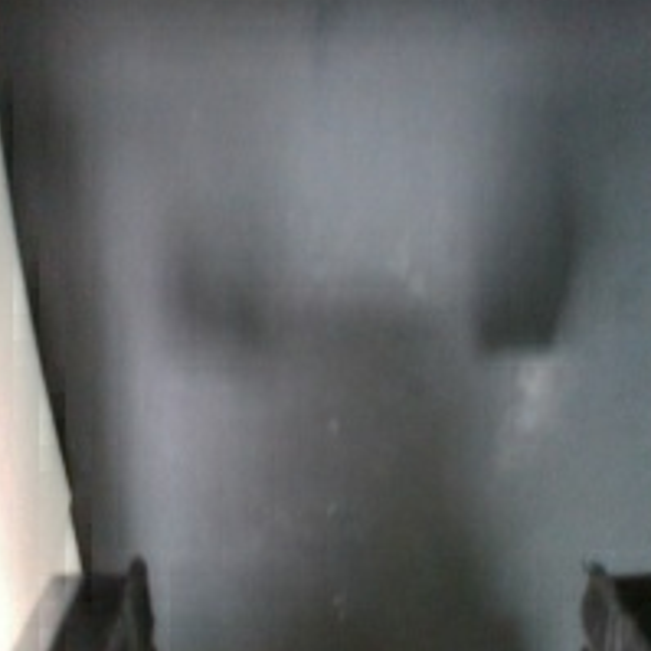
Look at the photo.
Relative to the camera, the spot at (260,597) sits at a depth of eleven centimetres.
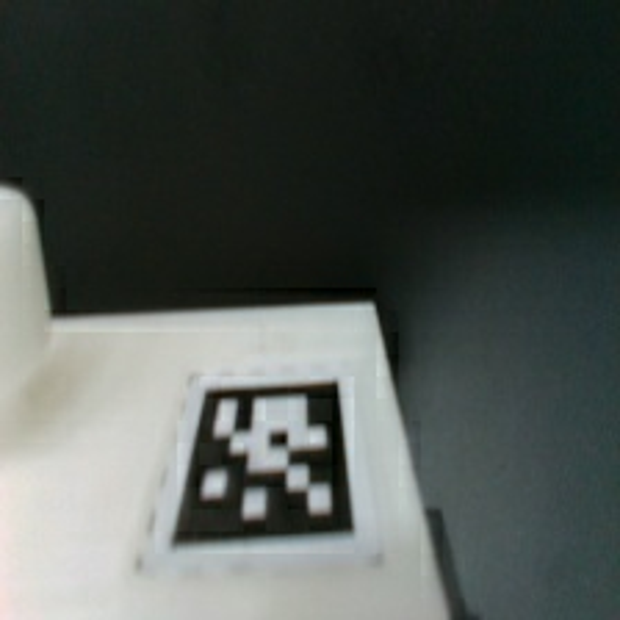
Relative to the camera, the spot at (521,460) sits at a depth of ten centimetres.
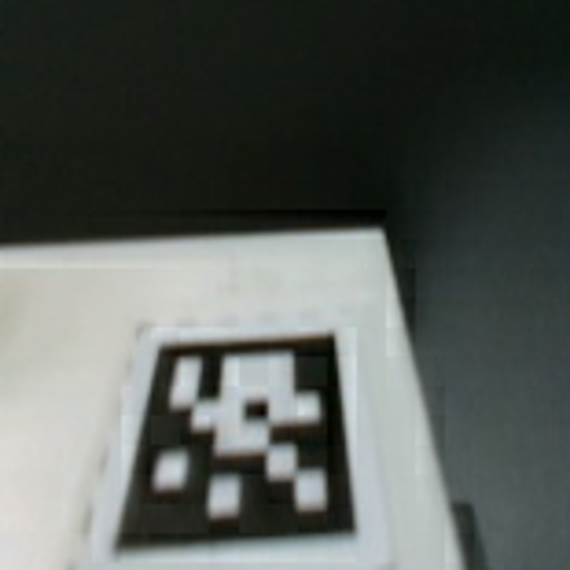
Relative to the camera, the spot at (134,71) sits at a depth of ten centimetres.
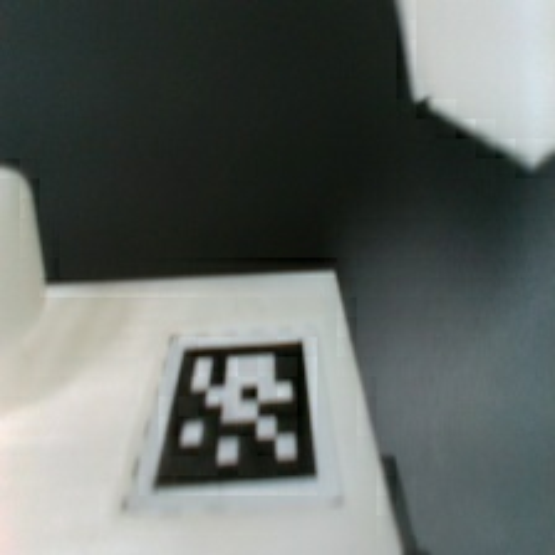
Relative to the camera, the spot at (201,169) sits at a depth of nine centimetres.
